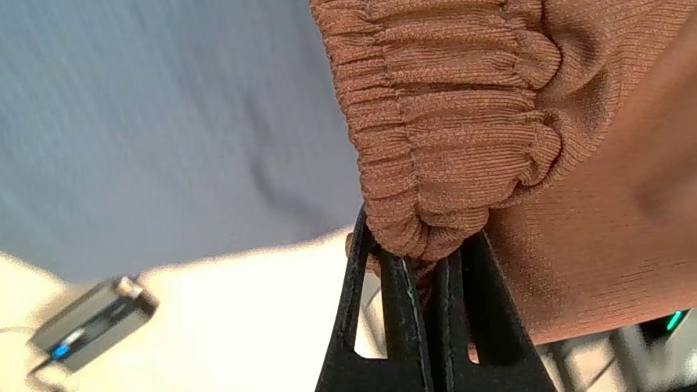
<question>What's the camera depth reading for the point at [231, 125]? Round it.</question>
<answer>10 inches.</answer>
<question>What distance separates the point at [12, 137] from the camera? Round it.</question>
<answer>10 inches.</answer>
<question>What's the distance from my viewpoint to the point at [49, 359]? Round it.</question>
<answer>42 inches.</answer>
